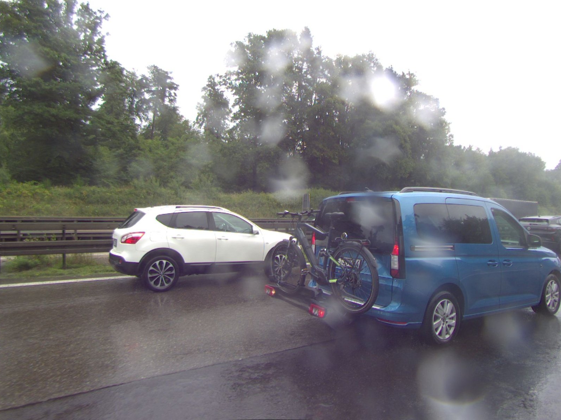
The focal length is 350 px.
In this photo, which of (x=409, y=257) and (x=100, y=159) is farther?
(x=100, y=159)

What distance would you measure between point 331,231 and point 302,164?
50.4 meters

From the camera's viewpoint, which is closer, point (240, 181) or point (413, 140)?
point (240, 181)

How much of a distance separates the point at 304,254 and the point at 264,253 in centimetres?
105

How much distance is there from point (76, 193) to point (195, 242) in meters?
30.8

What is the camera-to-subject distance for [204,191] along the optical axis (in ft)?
128

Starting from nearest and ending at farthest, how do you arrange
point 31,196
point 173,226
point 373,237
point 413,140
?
1. point 373,237
2. point 173,226
3. point 31,196
4. point 413,140

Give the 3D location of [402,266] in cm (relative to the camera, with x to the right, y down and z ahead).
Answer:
(128, 57, 367)

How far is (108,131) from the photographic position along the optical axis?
3619cm

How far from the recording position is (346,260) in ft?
11.0

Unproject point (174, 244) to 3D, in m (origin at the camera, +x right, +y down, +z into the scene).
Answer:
(-2.02, 0.63, 6.55)

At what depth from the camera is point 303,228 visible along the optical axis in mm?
4124

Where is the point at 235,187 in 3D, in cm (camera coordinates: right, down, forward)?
(-671, -321, 5098)

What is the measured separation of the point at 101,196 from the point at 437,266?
113ft

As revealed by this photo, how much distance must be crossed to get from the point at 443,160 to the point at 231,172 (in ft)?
147

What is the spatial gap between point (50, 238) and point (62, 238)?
96cm

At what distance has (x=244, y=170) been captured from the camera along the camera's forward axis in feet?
175

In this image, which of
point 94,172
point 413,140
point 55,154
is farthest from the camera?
point 413,140

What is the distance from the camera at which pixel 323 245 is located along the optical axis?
353 centimetres

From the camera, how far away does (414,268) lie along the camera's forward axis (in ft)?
12.3

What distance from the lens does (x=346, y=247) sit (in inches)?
136

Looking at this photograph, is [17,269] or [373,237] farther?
[17,269]

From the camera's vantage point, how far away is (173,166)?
45.6 meters
